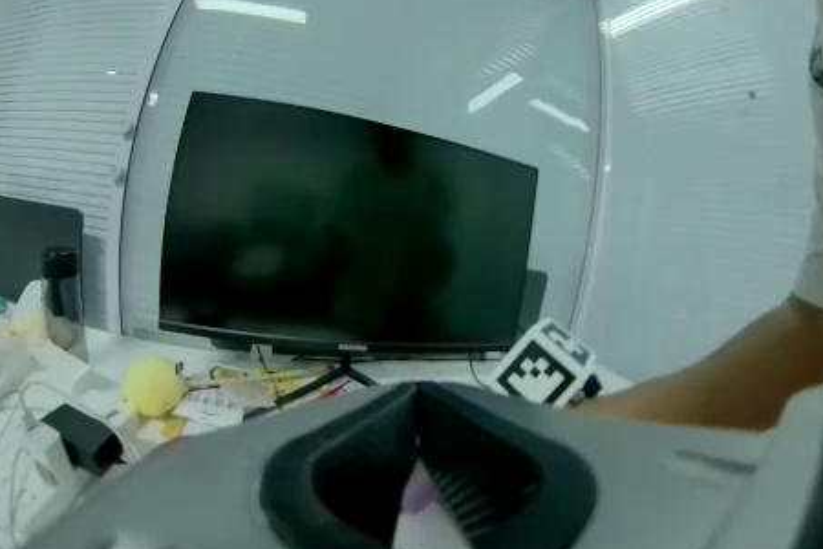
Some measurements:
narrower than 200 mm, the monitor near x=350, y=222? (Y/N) N.
